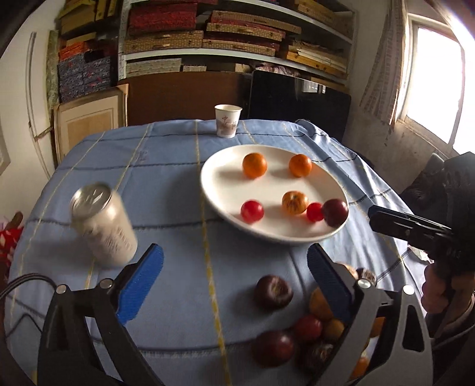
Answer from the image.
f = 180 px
Which direction, right or left from the camera's perspective, does the paper cup travel if someone pushes it directly toward the dark red plum @ x=335, y=212? Answer: right
Which side should I shove the dark red plum @ x=335, y=212 from, right or left, so it slides out of the frame across the closer side edge? Answer: left
